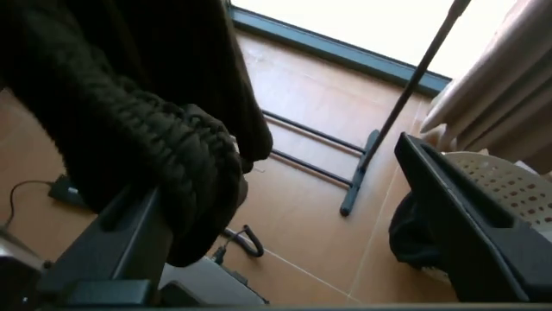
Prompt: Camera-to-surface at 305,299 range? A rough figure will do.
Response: 997 mm.

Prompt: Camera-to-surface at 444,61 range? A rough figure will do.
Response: 1211 mm.

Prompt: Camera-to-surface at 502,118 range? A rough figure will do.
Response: 969 mm.

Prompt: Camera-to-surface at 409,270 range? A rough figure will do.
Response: 1028 mm.

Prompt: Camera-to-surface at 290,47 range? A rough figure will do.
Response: 1445 mm.

